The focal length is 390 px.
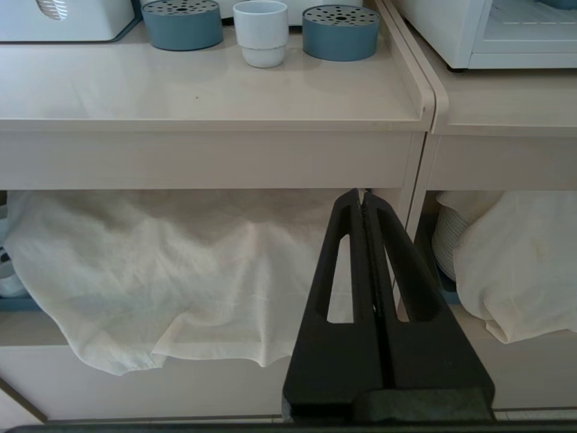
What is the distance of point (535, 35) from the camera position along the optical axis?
0.50 metres

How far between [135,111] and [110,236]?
0.38 m

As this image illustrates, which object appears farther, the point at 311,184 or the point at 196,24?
the point at 196,24

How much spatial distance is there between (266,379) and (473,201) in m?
0.58

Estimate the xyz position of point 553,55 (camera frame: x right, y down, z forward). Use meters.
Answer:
(0.364, -0.223, 0.504)

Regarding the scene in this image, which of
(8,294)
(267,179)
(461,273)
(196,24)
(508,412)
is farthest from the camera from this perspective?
(508,412)

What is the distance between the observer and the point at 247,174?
504 millimetres

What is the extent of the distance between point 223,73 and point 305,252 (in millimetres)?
346

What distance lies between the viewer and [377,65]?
560 millimetres

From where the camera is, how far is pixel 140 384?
2.978 ft

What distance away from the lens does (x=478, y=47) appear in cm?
49.8

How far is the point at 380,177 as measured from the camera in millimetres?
500

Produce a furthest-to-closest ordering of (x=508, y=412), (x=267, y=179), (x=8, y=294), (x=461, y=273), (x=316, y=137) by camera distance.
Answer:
(x=508, y=412) > (x=8, y=294) > (x=461, y=273) > (x=267, y=179) > (x=316, y=137)

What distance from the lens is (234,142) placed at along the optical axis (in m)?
0.47

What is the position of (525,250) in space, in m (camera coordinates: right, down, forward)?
(0.450, 0.064, 0.700)

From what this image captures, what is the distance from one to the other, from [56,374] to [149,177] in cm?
62.2

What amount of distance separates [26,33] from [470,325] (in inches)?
36.69

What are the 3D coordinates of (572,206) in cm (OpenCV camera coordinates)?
(50.1, -1.8, 64.3)

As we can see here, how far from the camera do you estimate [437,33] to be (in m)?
0.56

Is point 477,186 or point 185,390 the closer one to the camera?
point 477,186

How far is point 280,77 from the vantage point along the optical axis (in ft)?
1.75

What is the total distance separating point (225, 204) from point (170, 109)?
1.075ft

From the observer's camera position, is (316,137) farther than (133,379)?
No
